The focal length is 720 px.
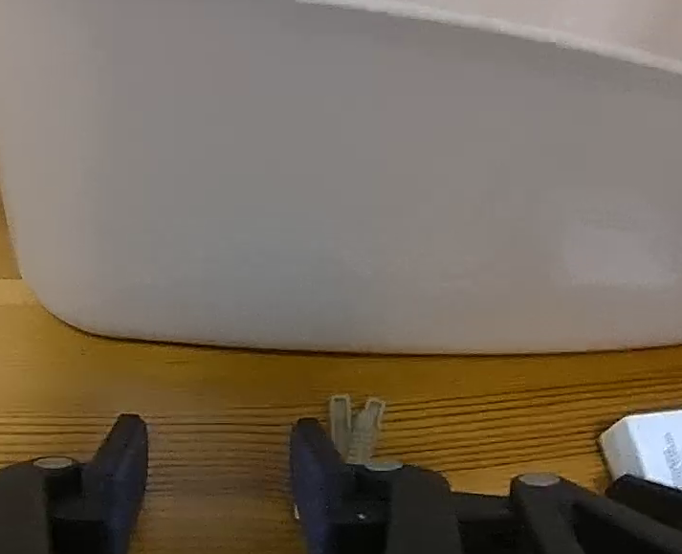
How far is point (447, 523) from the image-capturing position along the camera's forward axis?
0.09 metres

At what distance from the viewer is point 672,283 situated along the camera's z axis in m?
0.20

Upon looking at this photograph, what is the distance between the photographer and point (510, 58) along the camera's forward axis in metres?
0.12

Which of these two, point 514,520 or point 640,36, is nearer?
point 514,520

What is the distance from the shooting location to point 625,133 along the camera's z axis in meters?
0.14

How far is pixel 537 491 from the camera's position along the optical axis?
0.10 m

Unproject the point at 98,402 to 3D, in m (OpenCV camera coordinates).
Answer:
(-0.066, 0.035, 0.187)

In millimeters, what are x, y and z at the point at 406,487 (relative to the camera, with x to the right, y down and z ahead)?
(10, 30, 101)

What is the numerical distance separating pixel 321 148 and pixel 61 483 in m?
0.08

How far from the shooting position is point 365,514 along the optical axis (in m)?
0.10

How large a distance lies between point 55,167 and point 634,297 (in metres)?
0.16

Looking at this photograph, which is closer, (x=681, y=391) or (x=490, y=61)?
(x=490, y=61)

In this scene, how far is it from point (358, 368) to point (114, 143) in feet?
0.36

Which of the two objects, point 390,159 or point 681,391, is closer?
point 390,159

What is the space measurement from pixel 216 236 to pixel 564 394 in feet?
0.44

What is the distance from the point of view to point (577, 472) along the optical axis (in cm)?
20.9

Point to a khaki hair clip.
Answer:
[354, 432]

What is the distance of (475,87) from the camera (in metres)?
0.13
